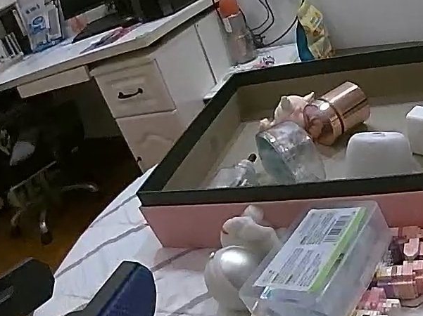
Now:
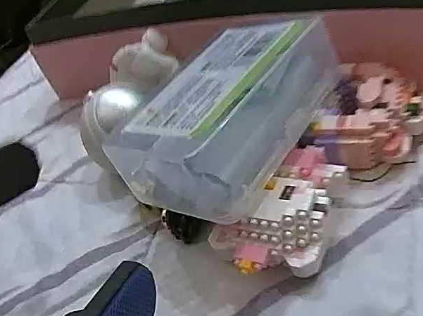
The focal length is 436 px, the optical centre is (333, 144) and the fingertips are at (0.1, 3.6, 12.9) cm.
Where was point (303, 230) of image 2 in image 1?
out of view
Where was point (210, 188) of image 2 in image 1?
out of view
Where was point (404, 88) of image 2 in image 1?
out of view
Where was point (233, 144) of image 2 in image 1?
[331, 292]
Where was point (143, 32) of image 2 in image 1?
[244, 207]
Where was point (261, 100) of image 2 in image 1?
[346, 263]
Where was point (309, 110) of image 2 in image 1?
[373, 264]
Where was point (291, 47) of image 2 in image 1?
[362, 228]
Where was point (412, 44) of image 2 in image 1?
out of view
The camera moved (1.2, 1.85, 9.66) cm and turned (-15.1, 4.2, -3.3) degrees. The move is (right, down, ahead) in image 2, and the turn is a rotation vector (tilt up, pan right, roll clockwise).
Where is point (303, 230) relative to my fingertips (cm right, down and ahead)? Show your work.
In image 1: out of view, so can't triangulate
Depth ≈ 14.3 cm
Right of the camera = (x − centre x) × depth / focal length = (303 − 333) × 14.3 / 436 = -1.0 cm
Down from the camera = (y − centre y) × depth / focal length = (230 − 144) × 14.3 / 436 = 2.8 cm
From the fingertips = (right, down, depth) − fingertips = (-1.0, 2.8, 14.3) − (0.1, 3.6, 12.9) = (-1.1, -0.8, 1.4) cm
Between the fingers? no
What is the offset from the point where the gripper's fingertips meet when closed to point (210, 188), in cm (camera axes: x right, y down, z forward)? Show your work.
In image 1: out of view, so can't triangulate
Depth ≈ 13.8 cm
Right of the camera ≈ -4.0 cm
Down from the camera ≈ 1.5 cm
From the fingertips = (right, down, depth) − fingertips = (-4.0, 1.5, 13.8) − (0.1, 3.6, 12.9) = (-4.1, -2.1, 0.9) cm
Between the fingers? no
